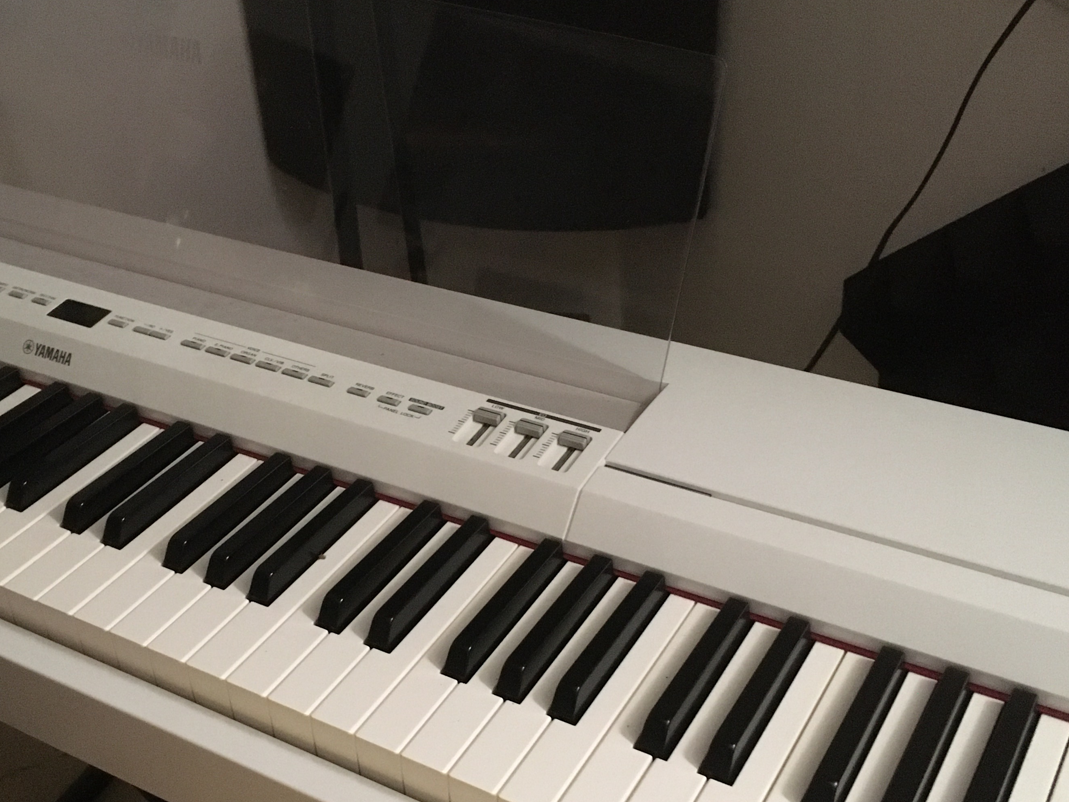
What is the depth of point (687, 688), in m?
0.58
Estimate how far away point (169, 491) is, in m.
0.72
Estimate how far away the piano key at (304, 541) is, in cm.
68.2
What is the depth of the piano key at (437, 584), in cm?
65.1
